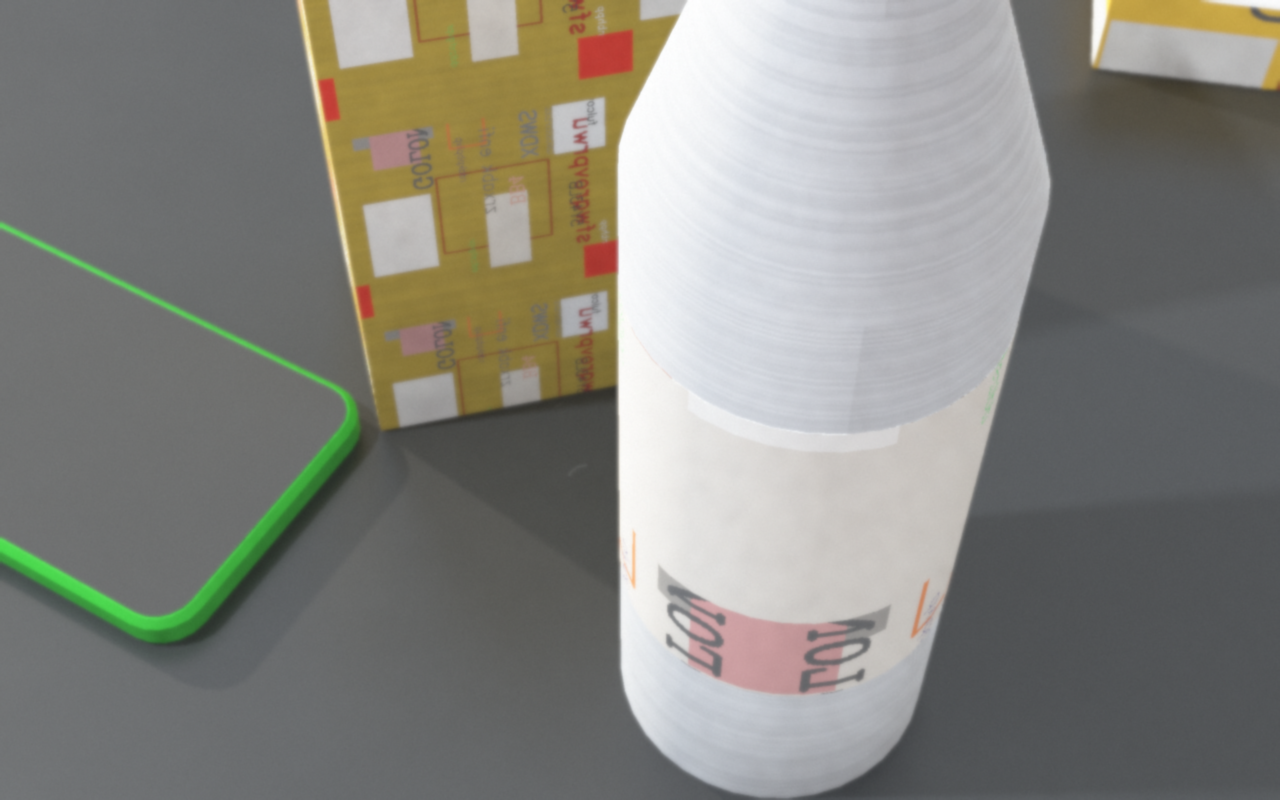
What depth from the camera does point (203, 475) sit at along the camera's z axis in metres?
0.37

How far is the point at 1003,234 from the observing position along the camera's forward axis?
0.754 ft

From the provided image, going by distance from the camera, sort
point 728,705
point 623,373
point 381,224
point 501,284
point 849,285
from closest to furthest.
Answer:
point 849,285 < point 623,373 < point 728,705 < point 381,224 < point 501,284

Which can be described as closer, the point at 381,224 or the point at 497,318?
the point at 381,224

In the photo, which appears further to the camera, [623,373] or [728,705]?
[728,705]

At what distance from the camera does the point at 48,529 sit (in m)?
0.36

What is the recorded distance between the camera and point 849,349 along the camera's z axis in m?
0.23

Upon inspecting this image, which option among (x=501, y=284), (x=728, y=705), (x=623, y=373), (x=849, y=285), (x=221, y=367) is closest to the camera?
(x=849, y=285)

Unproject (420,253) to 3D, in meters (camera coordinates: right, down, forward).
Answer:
(-0.043, -0.029, 0.349)

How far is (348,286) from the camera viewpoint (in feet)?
1.36

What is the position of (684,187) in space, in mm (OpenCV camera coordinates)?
(6, -27, 228)

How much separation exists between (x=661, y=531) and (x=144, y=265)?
19.0 centimetres

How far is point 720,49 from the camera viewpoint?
0.714ft

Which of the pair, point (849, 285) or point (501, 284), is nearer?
point (849, 285)

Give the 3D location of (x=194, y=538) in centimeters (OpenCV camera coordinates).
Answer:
(-9.1, 2.8, 36.2)

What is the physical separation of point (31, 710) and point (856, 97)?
222mm

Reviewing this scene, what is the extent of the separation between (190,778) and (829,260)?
0.601ft

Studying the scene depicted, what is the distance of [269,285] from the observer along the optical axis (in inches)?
16.38

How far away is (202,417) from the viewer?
38.1 centimetres

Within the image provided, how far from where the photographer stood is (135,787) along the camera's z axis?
337 millimetres

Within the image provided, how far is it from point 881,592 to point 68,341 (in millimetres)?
205

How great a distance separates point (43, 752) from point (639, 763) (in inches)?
4.54

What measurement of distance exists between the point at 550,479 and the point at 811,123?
180mm
